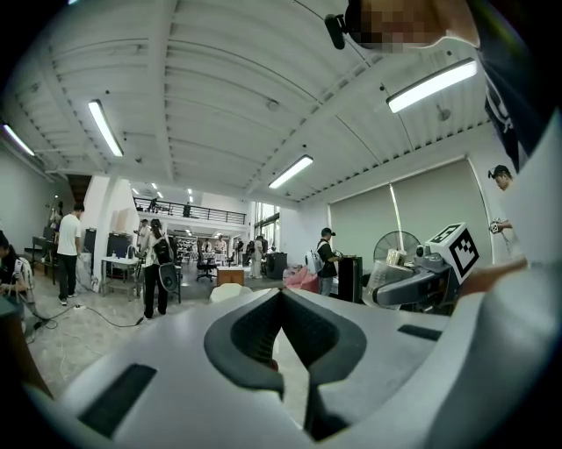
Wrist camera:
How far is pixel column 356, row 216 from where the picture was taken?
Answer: It's 318.5 cm away.
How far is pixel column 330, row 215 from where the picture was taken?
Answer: It's 381.1 cm away.
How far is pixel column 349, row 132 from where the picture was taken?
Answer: It's 171.2 cm away.
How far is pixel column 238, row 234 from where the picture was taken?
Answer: It's 525.5 cm away.
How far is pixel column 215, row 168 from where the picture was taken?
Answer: It's 261.2 cm away.
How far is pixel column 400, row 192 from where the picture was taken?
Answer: It's 227.2 cm away.
